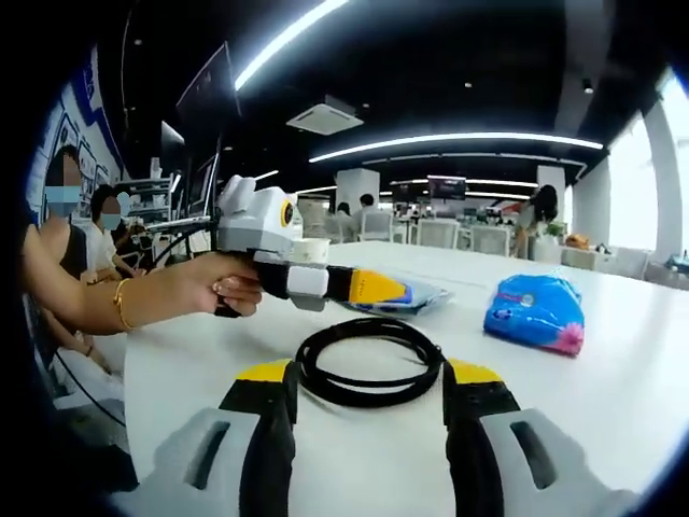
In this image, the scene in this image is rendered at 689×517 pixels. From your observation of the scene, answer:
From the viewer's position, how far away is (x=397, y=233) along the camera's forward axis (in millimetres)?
3999

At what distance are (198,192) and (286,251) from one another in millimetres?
889

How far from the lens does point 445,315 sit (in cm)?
31.6

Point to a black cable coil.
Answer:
[369,361]

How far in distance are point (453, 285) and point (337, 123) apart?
12.901 ft

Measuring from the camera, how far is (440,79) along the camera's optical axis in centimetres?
222.1

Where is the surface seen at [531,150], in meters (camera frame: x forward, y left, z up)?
(3.782, -3.870, 2.607)

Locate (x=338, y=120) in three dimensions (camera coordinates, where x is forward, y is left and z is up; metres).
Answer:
(3.317, 0.438, 2.408)

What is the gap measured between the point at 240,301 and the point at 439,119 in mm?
4417

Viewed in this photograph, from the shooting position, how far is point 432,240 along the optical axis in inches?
101.51

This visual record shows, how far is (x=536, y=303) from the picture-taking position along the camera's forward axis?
0.22 meters

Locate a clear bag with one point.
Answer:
(416, 297)

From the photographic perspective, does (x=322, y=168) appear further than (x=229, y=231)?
Yes

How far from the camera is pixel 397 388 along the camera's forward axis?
16.7 centimetres

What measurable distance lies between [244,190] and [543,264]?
1041mm

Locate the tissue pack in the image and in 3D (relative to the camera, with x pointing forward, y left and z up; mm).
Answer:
[539,312], at (207, -207, -59)

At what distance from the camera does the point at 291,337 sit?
0.24 meters

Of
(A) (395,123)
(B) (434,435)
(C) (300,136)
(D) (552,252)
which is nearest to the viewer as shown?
(B) (434,435)

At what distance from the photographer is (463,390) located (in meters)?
0.07

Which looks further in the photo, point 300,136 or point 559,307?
point 300,136

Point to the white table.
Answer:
(603, 409)
